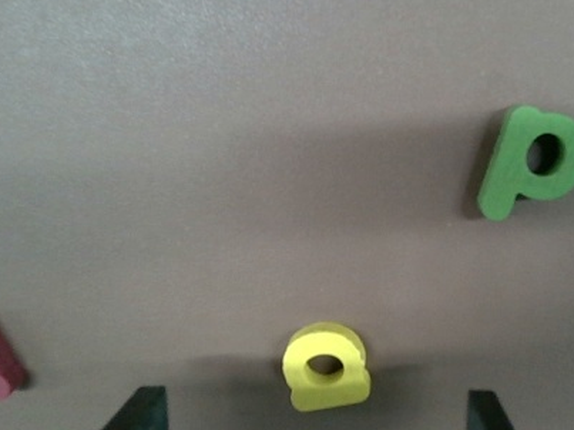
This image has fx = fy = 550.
How far is pixel (497,185) from where the picture was taken? A rough figure will do. -> 0.14 metres
How far off is pixel (89,181) from whoever took this picture? A rough figure will do. -> 0.17 metres
What is the depth value of pixel (230,415)? A rough figure will do. -> 0.18 metres
Depth-wise, which is further back, pixel (201,6) or pixel (121,380)? -> pixel (121,380)
Say the depth of pixel (494,171). A rough figure will do. -> 0.14 metres
Distance of pixel (230,415) relative to pixel (497,185)? A rough figure will do. -> 0.11 metres
